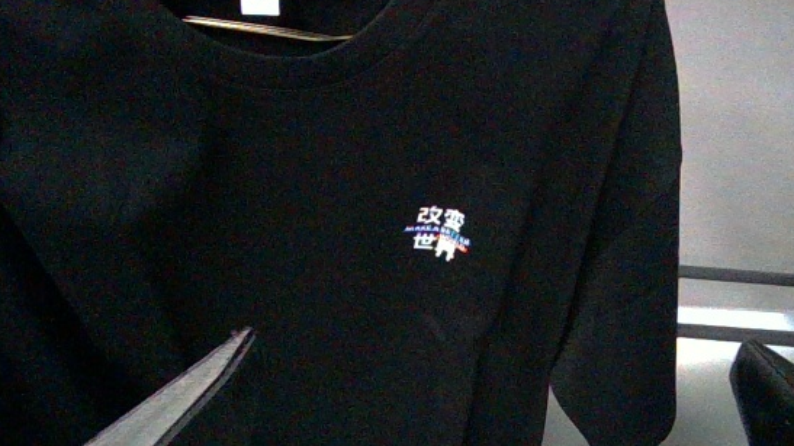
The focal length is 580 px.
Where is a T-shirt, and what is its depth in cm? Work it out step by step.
Pixel: (431, 199)
Edges: (23, 236), (677, 236)
Apparent size = 677 − 23 = 654 px
Actual size ≈ 36.7 cm
Distance from the camera = focal length × actual size / apparent size = 580 × 36.7 / 654 = 32.5 cm
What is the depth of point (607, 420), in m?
0.428
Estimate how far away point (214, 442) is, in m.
0.083
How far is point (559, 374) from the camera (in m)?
0.434
